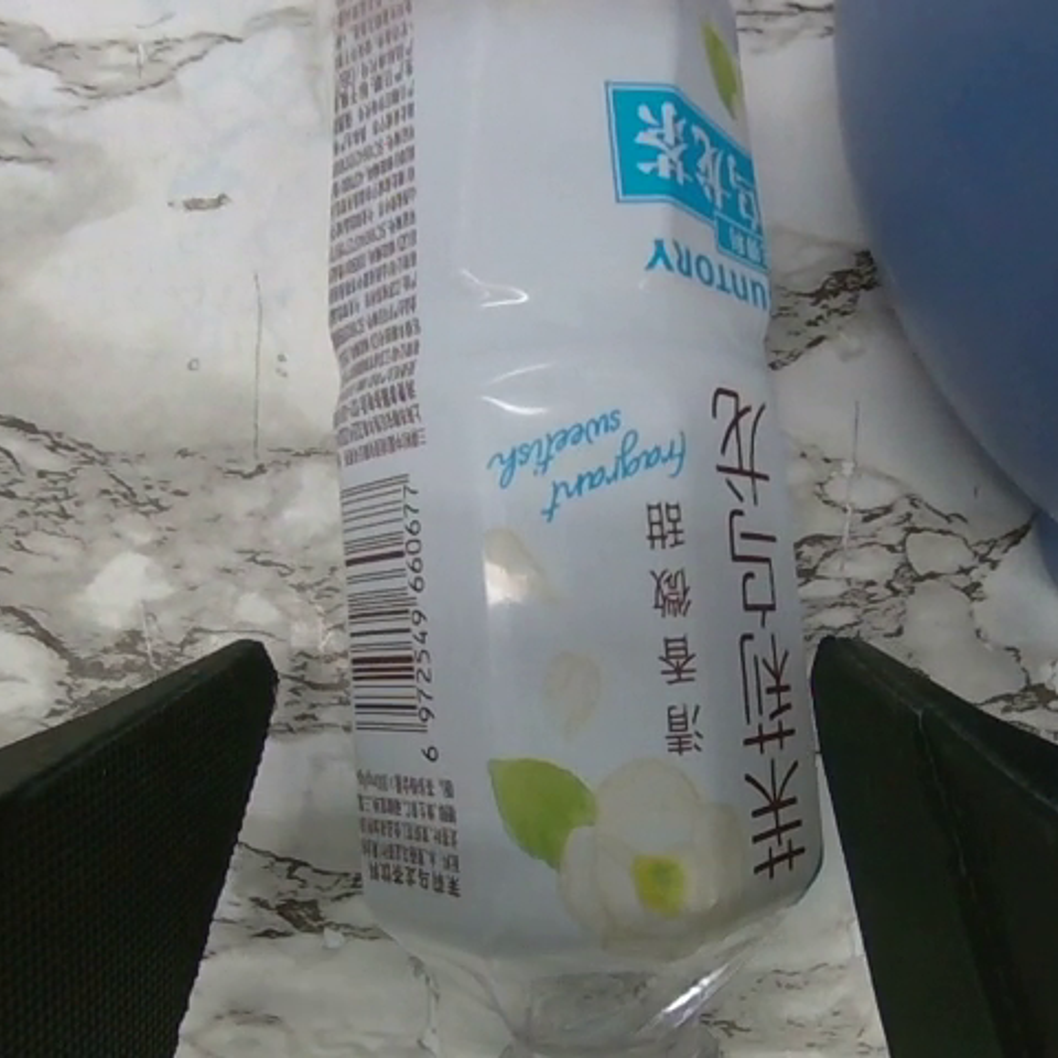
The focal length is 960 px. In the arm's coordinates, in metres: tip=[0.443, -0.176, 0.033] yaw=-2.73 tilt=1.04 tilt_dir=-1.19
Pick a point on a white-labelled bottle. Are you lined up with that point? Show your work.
White-labelled bottle: pixel (569, 441)
Going straight down, the gripper lands at: (539, 659)
Offset right in the picture ≈ 0.002 m
Offset up in the picture ≈ 0.023 m
Picture right, in the arm's axes = (cos(yaw), sin(yaw)) = (cos(-2.73), sin(-2.73)) = (-0.916, -0.400)
Picture up, in the arm's axes = (-sin(yaw), cos(yaw)) = (0.400, -0.916)
Move = offset right × picture right + offset up × picture up = 0.002 × (-0.916, -0.400) + 0.023 × (0.400, -0.916) = (0.007, -0.022) m
Target = tip + move = (0.443, -0.176) + (0.007, -0.022) = (0.450, -0.198) m
Distance to move = √(0.007² + (-0.022)²) = 0.023 m
Lined up (within 0.02 m)? 0.023 ≥ 0.02, so no
